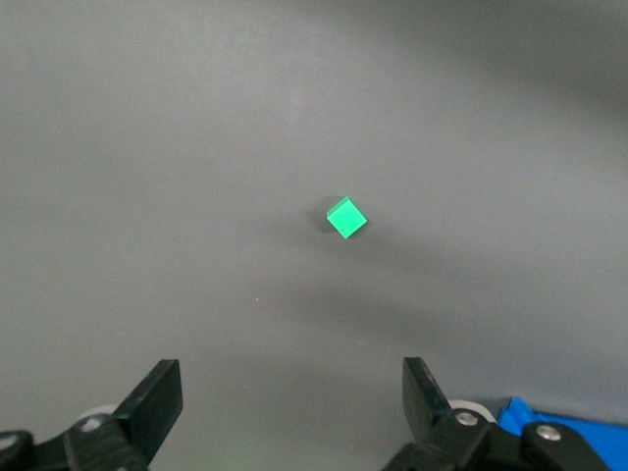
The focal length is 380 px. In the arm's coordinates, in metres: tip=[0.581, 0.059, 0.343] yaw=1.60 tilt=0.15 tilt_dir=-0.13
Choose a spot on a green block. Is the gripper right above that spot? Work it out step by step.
Green block: at (345, 216)
Going straight down, the gripper lands at: (315, 226)
Gap right in the picture ≈ 0.039 m
Gap up in the picture ≈ 0.015 m
Picture right, in the arm's axes = (cos(yaw), sin(yaw)) = (cos(1.60), sin(1.60)) = (-0.029, 1.000)
Picture up, in the arm's axes = (-sin(yaw), cos(yaw)) = (-1.000, -0.029)
Move = gap right × picture right + gap up × picture up = 0.039 × (-0.029, 1.000) + 0.015 × (-1.000, -0.029) = (-0.016, 0.039) m
New position = tip + move = (0.581, 0.059) + (-0.016, 0.039) = (0.565, 0.098) m
Distance to move = √((-0.016)² + 0.039²) = 0.042 m
Lined up (within 0.02 m)? 0.042 ≥ 0.02, so no
